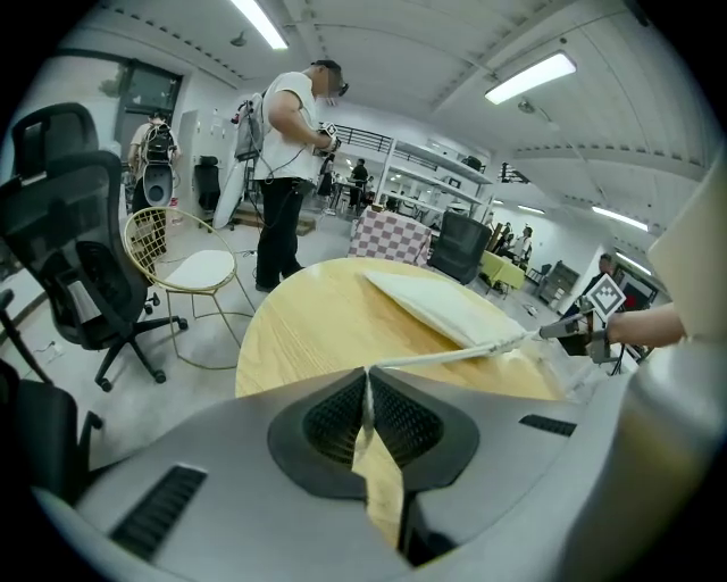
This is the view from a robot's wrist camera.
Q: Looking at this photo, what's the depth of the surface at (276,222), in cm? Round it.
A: Approx. 108 centimeters
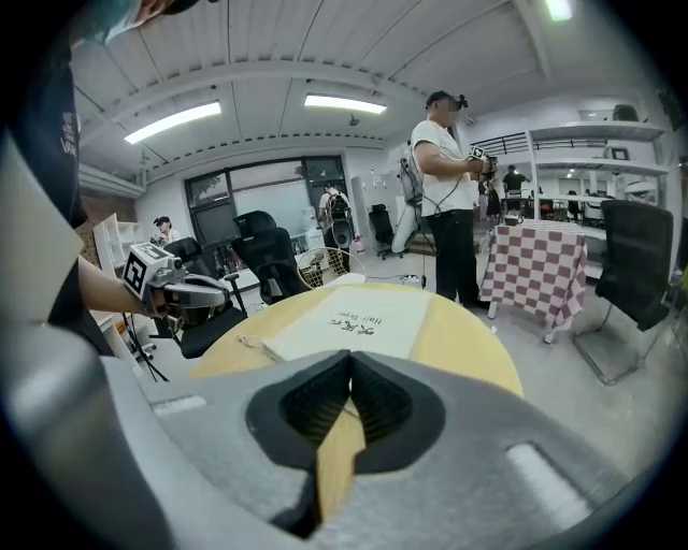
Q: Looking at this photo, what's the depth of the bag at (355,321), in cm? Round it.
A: Approx. 33 centimeters
